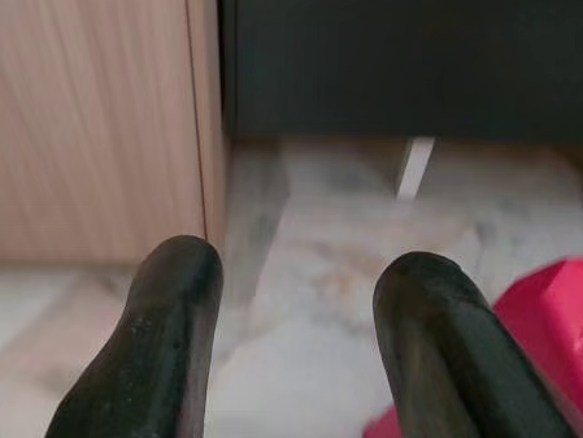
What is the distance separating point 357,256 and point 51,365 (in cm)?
57.2

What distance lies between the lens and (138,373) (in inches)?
2.39

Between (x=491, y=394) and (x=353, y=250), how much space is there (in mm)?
966

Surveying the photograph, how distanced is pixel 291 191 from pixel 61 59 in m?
0.614

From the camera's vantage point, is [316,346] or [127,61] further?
[316,346]

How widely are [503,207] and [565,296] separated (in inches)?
30.45

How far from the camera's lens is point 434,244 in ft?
3.442

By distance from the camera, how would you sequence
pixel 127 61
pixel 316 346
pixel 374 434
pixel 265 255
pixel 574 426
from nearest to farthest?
pixel 574 426 → pixel 127 61 → pixel 374 434 → pixel 316 346 → pixel 265 255

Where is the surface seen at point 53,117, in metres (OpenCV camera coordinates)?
(-0.292, -0.124, 0.636)

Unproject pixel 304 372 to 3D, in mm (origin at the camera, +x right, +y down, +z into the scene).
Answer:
(19, 246, 837)

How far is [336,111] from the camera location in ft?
2.834

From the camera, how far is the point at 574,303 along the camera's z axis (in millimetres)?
403

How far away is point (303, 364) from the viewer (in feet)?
2.782

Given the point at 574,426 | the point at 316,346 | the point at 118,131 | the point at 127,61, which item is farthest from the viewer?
the point at 316,346

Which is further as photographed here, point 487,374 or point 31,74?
point 31,74

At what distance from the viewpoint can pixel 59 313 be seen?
86.9 centimetres

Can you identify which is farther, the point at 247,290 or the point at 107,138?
the point at 247,290

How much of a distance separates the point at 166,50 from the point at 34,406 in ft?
1.846

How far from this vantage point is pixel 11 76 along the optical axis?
1.943 feet

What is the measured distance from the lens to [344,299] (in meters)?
0.942

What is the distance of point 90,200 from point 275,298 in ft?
1.191

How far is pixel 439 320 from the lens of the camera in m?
0.079

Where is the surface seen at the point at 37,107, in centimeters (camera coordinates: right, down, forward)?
(-30.7, -13.5, 62.4)
